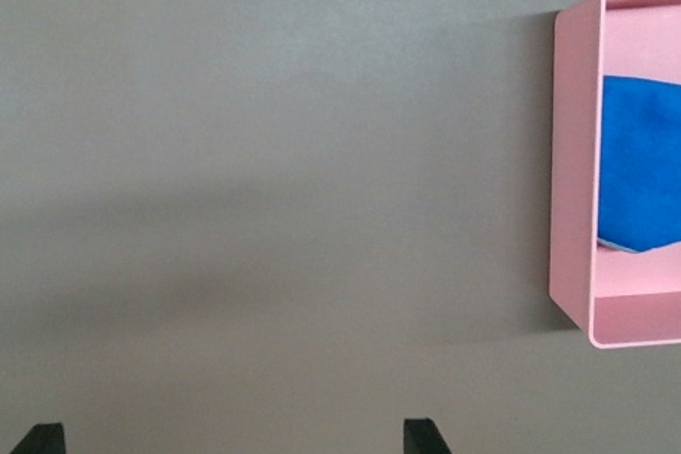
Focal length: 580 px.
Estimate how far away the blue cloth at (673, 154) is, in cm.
56.9
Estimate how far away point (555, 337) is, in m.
0.631
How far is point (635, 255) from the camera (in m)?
0.611
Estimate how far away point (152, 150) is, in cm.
59.5
